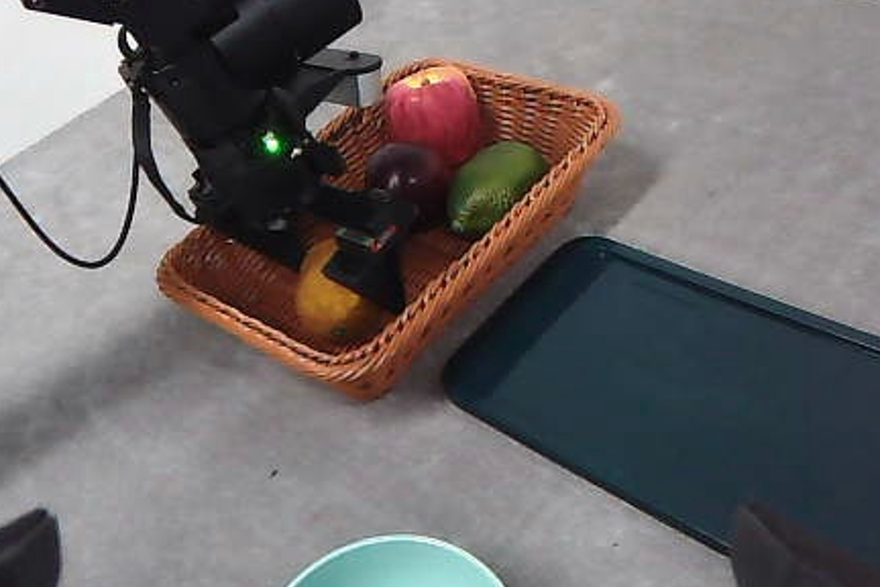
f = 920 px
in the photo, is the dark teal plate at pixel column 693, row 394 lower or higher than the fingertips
higher
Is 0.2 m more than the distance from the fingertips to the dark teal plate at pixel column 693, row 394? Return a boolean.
false
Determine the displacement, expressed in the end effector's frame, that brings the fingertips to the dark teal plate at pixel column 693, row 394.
right: 0.166 m, down: 0.155 m, forward: 0.358 m
